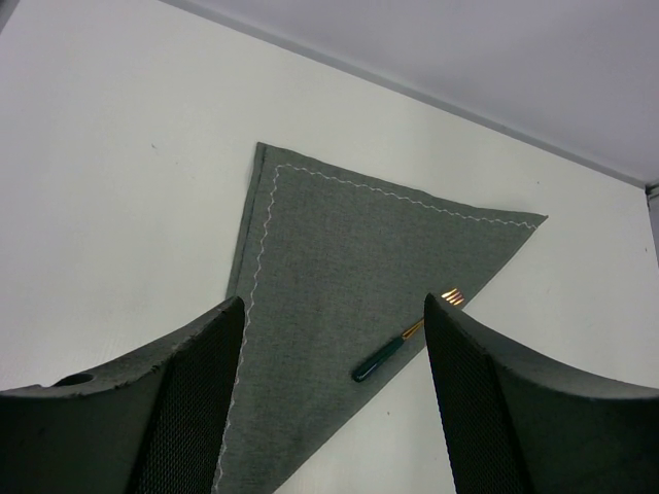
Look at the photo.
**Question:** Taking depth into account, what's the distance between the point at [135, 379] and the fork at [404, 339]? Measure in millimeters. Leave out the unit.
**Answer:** 475

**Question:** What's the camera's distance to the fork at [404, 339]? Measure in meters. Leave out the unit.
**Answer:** 0.523

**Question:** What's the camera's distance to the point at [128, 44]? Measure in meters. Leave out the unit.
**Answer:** 0.520

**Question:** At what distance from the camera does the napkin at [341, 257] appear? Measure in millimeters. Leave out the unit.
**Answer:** 533

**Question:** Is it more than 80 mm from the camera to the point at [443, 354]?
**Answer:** yes

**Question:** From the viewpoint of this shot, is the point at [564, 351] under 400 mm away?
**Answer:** no

